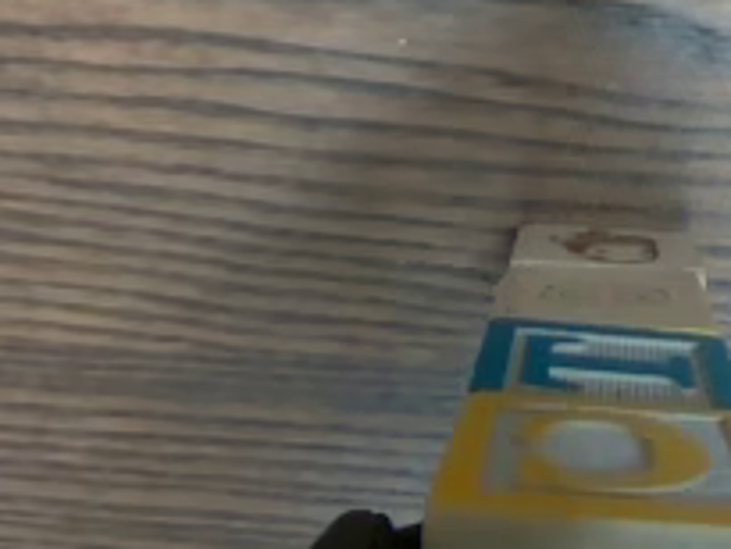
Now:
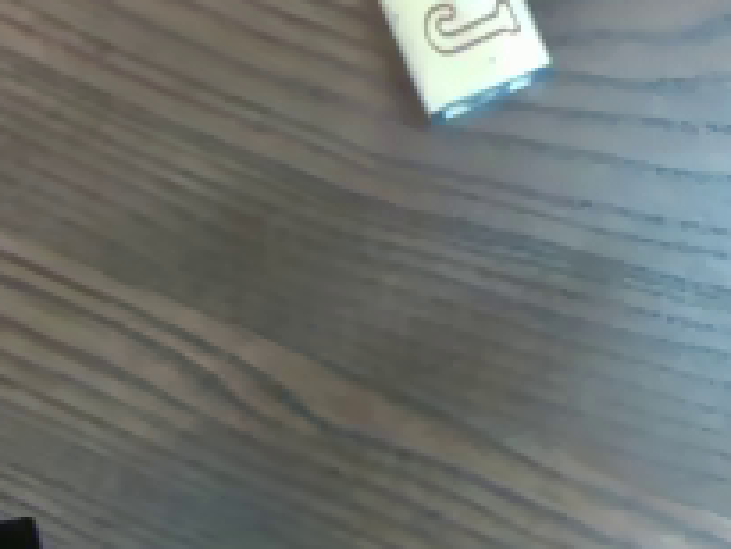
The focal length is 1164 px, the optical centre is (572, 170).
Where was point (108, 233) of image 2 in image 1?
out of view
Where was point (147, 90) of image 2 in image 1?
out of view
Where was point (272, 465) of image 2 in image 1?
out of view
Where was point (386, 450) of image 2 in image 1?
out of view
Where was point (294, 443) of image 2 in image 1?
out of view
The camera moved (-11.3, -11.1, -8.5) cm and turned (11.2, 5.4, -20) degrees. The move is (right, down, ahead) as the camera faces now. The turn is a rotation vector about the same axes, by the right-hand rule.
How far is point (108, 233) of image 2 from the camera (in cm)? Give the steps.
Same point in image 1: out of view, so can't triangulate
Depth by eye ≈ 27.9 cm
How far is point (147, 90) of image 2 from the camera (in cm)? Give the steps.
Same point in image 1: out of view, so can't triangulate
Depth by eye ≈ 28.1 cm
